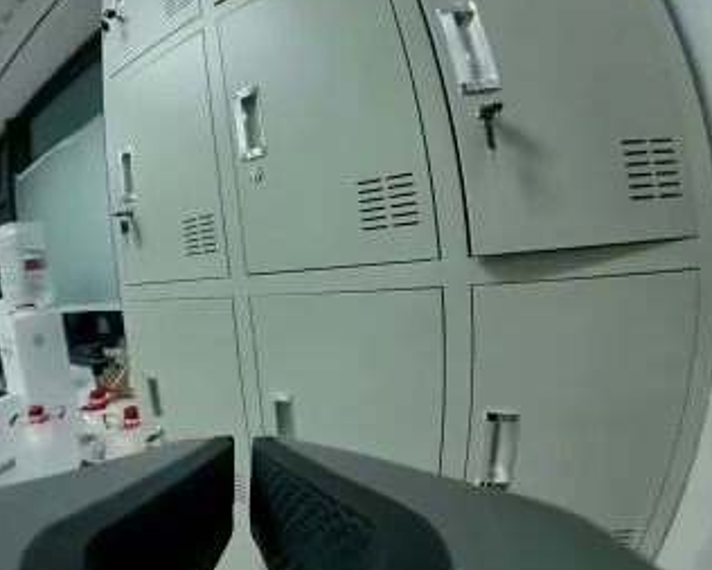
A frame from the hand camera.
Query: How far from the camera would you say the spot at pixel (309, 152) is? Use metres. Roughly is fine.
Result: 0.42
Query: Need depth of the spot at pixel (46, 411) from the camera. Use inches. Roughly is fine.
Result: 35
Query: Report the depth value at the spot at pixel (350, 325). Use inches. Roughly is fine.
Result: 17
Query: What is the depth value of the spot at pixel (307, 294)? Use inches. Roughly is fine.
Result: 18
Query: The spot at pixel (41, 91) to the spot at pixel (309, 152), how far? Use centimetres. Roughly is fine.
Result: 297
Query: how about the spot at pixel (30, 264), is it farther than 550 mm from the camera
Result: yes
